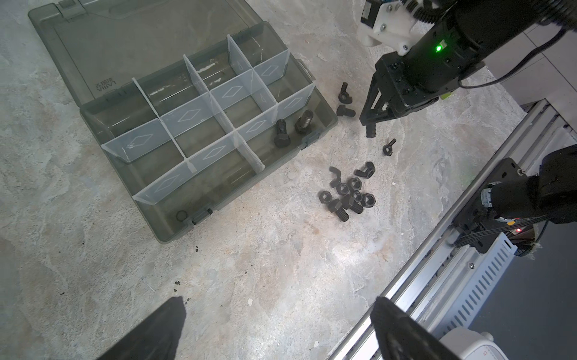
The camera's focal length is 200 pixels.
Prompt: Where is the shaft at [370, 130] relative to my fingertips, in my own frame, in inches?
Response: right: 5.9 inches / up: 0.7 inches / forward: 10.9 inches

